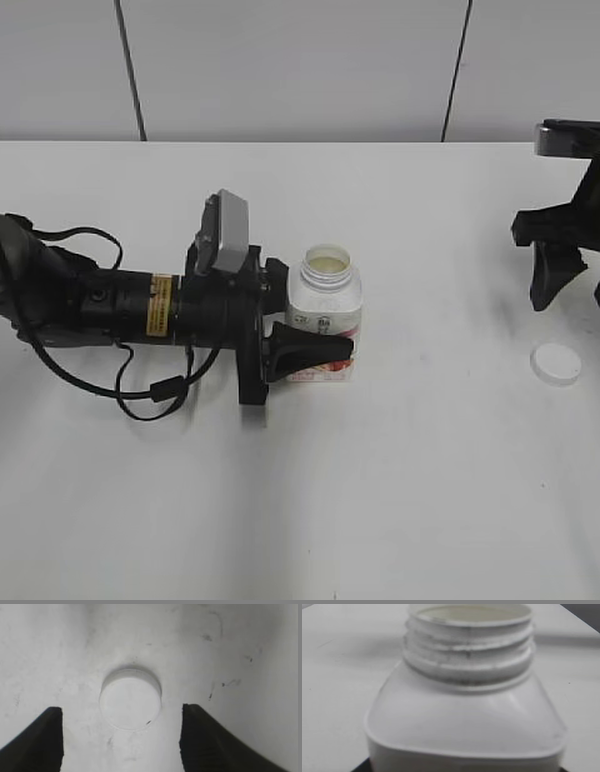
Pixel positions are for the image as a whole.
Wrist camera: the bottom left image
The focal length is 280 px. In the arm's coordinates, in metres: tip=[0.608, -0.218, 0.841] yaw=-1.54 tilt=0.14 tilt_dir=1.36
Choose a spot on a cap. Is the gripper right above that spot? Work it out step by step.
Cap: pixel (130, 699)
Where the gripper would land: (132, 678)
Error right in the image ≈ 0.000 m
Error up in the image ≈ -0.013 m
Image right, in the arm's axes = (cos(yaw), sin(yaw)) = (cos(-1.54), sin(-1.54)) = (0.031, -1.000)
Image up, in the arm's axes = (-sin(yaw), cos(yaw)) = (1.000, 0.031)
Move = error right × image right + error up × image up = 0.000 × (0.031, -1.000) + (-0.013) × (1.000, 0.031) = (-0.013, 0.000) m
Goal = tip + move = (0.608, -0.218) + (-0.013, 0.000) = (0.595, -0.218) m
Length of the move = √((-0.013)² + 0.000²) = 0.013 m
Lined up (within 0.02 m)? 0.013 < 0.02, so yes
